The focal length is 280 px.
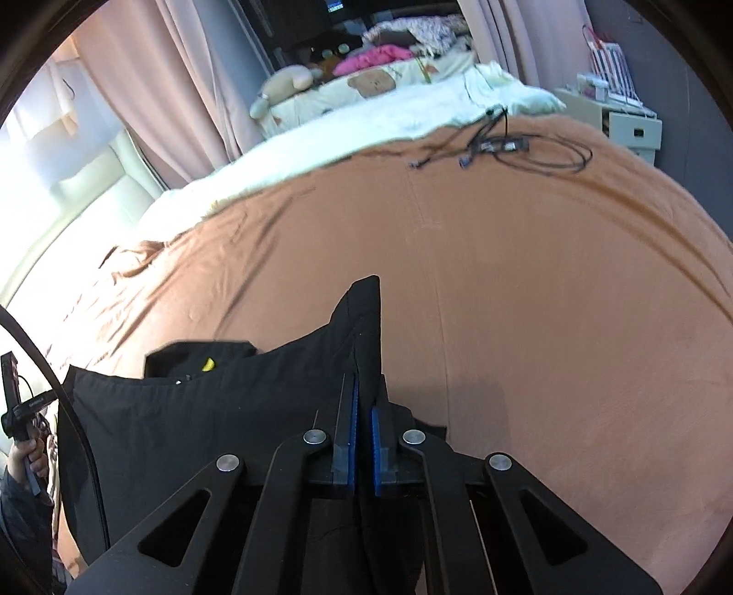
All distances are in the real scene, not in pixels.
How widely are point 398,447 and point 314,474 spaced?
25mm

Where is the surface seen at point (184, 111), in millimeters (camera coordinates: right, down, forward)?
(-832, -934, 943)

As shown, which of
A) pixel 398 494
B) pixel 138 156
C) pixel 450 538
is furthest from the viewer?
pixel 138 156

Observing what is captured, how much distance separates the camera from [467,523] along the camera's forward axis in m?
0.045

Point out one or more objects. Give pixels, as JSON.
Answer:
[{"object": "rust-orange sheet", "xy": [527, 298]}]

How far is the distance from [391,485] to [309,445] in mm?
25

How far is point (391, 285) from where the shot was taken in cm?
27.1

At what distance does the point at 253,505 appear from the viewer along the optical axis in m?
0.060

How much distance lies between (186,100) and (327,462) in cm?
152.0

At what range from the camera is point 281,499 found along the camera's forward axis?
5.3 cm

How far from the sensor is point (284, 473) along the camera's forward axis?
0.062m

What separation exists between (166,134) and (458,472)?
1661mm

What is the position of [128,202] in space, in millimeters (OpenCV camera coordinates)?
(-1114, -508, 990)

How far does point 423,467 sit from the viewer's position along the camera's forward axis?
6.6 centimetres

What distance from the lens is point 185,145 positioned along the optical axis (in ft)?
3.580

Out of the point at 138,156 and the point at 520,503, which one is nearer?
the point at 520,503

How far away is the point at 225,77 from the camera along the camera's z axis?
2.763ft

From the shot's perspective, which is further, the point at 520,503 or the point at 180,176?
the point at 180,176
